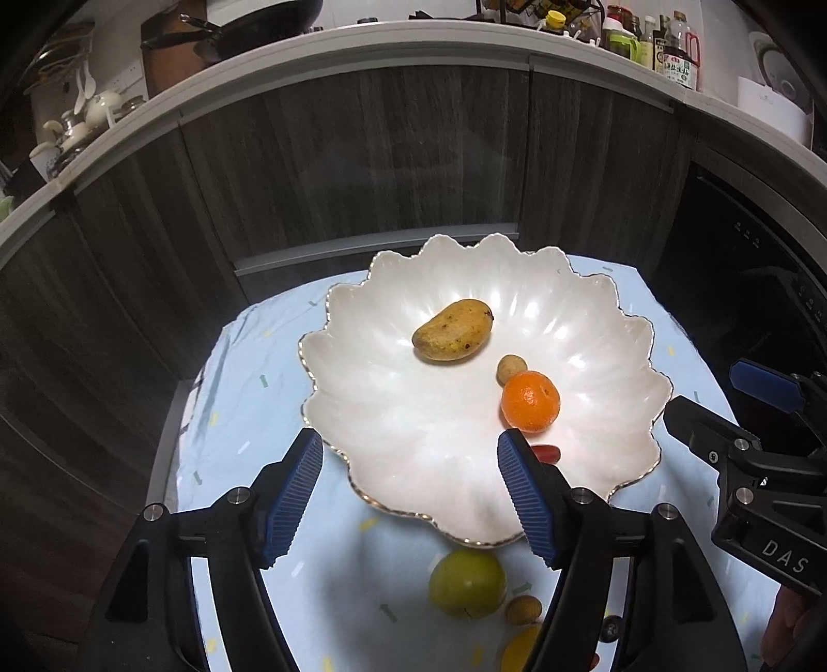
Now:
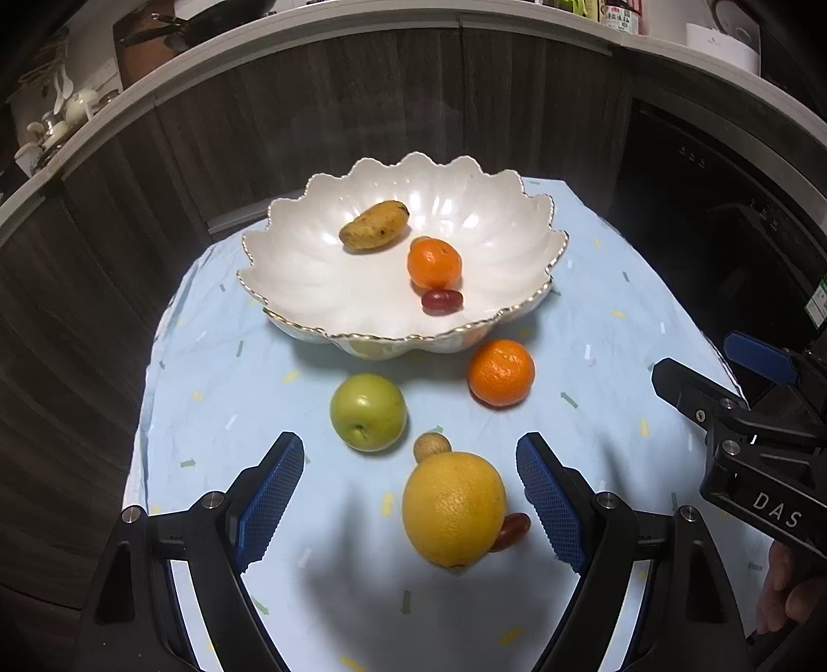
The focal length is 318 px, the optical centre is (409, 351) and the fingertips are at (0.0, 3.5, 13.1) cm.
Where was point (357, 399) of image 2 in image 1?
[463, 583]
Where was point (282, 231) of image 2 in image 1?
[344, 329]
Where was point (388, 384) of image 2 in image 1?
[487, 561]
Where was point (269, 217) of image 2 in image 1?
[327, 310]
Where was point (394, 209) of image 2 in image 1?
[479, 315]
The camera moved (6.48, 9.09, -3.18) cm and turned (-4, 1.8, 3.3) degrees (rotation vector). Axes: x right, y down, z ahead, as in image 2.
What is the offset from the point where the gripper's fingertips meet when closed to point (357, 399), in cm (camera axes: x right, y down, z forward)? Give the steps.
Same point in image 1: (463, 583)
Lens distortion: too large to triangulate
Estimated depth ≈ 17.7 cm
Right of the camera = (x - centre x) × depth / focal length = (357 - 409) × 17.7 / 318 = -2.9 cm
Down from the camera = (y - centre y) × depth / focal length = (399 - 351) × 17.7 / 318 = 2.7 cm
Offset = (right, down, depth) - fingertips = (-2.9, 2.7, 17.7) - (0.0, 3.5, 13.1) = (-2.9, -0.8, 4.6) cm
Between the fingers? no
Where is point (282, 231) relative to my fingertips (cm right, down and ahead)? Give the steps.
Same point in image 1: (344, 329)
Lens distortion: too large to triangulate
Estimated depth ≈ 29.0 cm
Right of the camera ≈ -12.9 cm
Down from the camera ≈ -12.3 cm
Offset = (right, down, depth) - fingertips = (-12.9, -12.3, 29.0) - (0.0, 3.5, 13.1) = (-12.9, -15.8, 15.9) cm
Between the fingers? no
